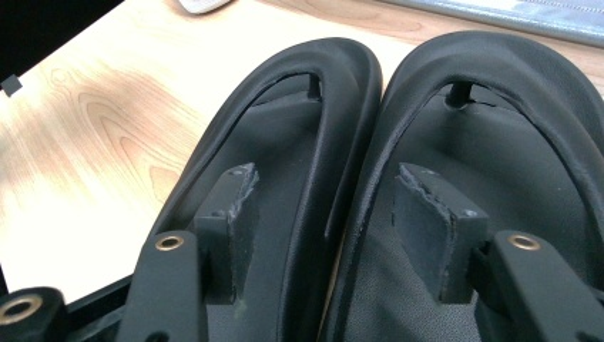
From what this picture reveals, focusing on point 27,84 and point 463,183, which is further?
point 27,84

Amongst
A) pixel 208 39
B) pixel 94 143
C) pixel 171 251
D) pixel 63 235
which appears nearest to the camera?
pixel 171 251

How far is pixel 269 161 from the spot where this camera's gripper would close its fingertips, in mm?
80

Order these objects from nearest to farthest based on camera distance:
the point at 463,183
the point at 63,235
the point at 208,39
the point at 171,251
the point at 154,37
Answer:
the point at 171,251, the point at 463,183, the point at 63,235, the point at 208,39, the point at 154,37

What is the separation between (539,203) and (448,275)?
0.313 feet

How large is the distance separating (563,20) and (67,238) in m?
0.381

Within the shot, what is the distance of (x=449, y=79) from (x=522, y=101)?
0.091ft

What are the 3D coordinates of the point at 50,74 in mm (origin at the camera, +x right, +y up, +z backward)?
(-315, 120, -386)

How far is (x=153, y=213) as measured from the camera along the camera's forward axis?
22.0 centimetres

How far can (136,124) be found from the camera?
28.1 centimetres

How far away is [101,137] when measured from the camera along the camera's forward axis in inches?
11.22

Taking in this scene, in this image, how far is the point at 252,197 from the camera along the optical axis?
0.291 ft

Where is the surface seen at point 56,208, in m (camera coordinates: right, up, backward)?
(-0.200, -0.031, -0.251)

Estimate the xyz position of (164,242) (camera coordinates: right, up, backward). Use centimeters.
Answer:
(-3.1, -1.6, -7.0)

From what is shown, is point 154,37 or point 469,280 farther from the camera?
point 154,37

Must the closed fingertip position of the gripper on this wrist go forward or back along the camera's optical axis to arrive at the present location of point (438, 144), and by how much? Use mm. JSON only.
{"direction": "forward", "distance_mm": 58}

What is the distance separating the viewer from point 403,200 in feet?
0.309

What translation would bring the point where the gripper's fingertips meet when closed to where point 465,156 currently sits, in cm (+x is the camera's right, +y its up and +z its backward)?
(7.8, 1.4, -5.2)

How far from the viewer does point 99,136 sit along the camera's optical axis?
28.8 centimetres

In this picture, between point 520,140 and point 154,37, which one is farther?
point 154,37

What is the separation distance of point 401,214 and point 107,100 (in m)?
0.330

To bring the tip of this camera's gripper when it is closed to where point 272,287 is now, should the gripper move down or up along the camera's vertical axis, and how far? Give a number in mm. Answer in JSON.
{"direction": "down", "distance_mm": 44}

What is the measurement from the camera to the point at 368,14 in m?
0.272

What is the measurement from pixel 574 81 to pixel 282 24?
0.768ft

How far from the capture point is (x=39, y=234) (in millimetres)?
240

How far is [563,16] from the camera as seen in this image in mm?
207

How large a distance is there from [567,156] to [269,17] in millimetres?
282
